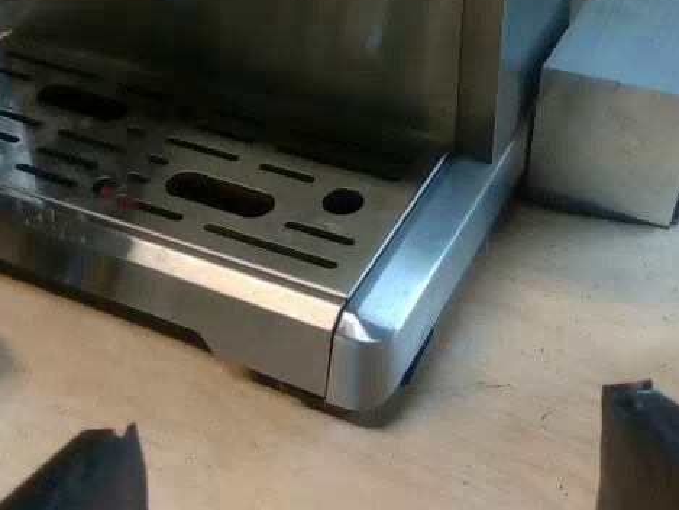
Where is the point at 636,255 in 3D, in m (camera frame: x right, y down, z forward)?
(0.149, 0.000, 0.445)

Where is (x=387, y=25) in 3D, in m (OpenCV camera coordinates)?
(0.022, -0.104, 0.405)

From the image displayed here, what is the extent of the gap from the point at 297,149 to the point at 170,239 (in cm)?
8.2

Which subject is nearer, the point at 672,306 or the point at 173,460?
the point at 173,460

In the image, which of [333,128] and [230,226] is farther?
[333,128]

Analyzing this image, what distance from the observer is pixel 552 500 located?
0.349 m

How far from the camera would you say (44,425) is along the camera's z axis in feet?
1.282

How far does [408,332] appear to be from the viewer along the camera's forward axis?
0.363m

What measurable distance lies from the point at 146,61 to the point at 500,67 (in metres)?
0.204

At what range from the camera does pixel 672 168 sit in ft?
1.418

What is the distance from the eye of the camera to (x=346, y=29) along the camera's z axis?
41.7 centimetres

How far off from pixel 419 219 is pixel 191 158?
0.389ft

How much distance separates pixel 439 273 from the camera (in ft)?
1.241

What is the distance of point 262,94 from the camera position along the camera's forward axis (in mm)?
467

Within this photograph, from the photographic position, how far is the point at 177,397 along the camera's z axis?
0.397m

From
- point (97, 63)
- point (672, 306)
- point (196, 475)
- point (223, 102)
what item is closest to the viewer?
point (196, 475)

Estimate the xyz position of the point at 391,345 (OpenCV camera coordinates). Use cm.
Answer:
(2.1, 3.7, 35.5)

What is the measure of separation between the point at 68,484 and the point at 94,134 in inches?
15.06

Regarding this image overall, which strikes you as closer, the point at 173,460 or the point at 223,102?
the point at 173,460

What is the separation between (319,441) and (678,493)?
0.961ft

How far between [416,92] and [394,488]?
7.24 inches

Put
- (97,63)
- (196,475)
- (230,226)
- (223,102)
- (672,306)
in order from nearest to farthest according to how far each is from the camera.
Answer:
1. (196,475)
2. (230,226)
3. (672,306)
4. (223,102)
5. (97,63)

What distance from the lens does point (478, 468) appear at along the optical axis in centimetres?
36.1
